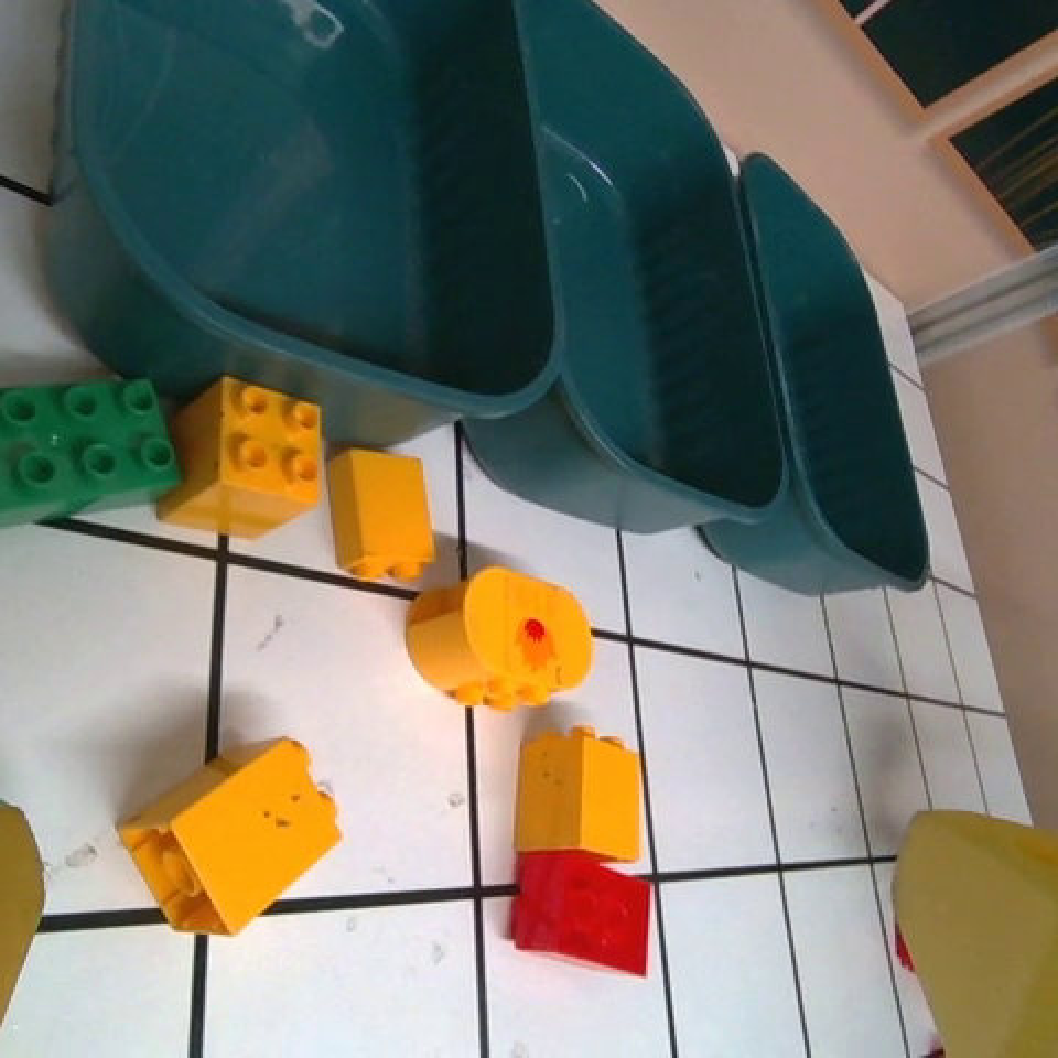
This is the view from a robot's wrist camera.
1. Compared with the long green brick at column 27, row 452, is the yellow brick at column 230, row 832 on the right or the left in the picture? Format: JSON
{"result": "right"}
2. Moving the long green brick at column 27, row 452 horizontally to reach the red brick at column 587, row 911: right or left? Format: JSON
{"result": "right"}
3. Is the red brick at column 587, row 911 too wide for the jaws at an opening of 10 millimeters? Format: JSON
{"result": true}
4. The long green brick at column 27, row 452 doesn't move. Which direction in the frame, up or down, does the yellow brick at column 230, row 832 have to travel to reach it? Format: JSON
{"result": "up"}
